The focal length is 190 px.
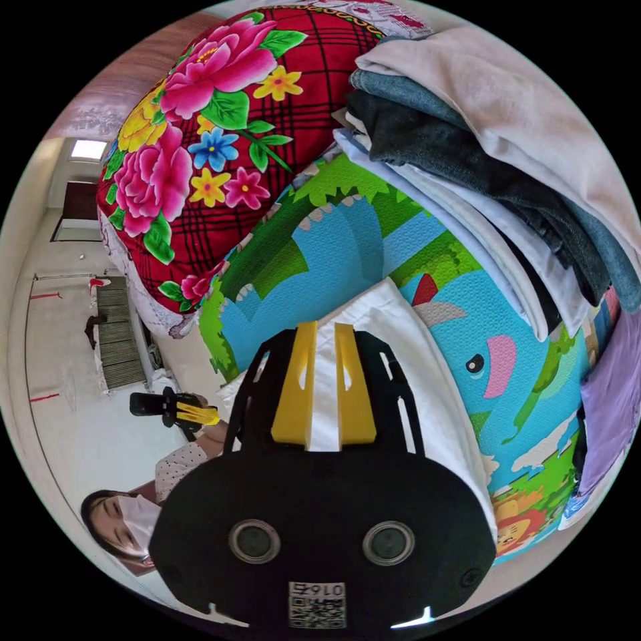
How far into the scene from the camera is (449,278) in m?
0.25

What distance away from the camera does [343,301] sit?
12.91 inches

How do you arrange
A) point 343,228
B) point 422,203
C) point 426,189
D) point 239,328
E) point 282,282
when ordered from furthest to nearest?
1. point 239,328
2. point 282,282
3. point 343,228
4. point 422,203
5. point 426,189

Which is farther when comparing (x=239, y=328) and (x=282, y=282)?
(x=239, y=328)

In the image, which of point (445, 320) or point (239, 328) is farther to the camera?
point (239, 328)

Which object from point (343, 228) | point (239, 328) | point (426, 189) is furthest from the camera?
point (239, 328)

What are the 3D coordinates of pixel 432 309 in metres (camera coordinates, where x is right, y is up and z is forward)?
(0.175, 0.025, 0.269)

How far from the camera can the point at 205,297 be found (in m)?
0.49

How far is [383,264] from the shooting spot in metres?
0.29

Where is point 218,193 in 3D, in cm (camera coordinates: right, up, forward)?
(-20.0, 25.2, 27.5)

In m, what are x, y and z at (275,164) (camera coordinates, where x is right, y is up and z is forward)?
(-0.086, 0.291, 0.261)

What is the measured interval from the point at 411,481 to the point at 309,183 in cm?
44.0

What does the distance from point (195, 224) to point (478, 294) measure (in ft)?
1.76

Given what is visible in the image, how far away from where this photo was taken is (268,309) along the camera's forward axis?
1.291ft

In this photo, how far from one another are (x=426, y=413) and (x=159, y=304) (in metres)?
0.65

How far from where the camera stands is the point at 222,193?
0.908ft

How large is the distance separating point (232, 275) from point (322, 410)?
1.199 ft

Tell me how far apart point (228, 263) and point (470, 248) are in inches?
19.93

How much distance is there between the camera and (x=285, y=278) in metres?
0.37

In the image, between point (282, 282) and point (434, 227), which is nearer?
point (434, 227)

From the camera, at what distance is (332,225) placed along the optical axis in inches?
12.47

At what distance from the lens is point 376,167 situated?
25.6 centimetres

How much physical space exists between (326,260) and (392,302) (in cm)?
14.6
